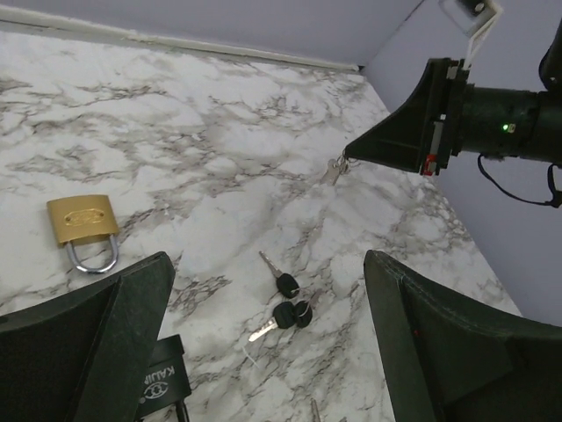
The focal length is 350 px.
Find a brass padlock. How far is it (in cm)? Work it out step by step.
Location: (81, 219)
Edge pixels: (76, 196), (99, 272)
Size in the image = √((99 - 76)² + (272 - 196)²) = 79 px
Real size ≈ 6.9 cm
Distance from the camera = focal length × real size / size in the image = 350 × 6.9 / 79 = 30.6 cm
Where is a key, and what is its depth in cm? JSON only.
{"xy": [285, 281], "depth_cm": 38.3}
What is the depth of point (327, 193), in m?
0.51
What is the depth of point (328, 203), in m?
0.50
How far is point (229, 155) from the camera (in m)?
0.44
